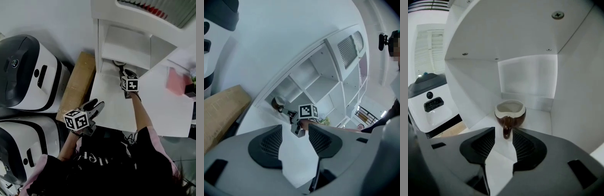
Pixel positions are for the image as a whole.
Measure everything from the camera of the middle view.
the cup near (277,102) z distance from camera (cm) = 36.1
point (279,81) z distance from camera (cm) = 24.2
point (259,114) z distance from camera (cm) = 23.8
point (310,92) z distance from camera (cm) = 50.0
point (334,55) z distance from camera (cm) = 26.5
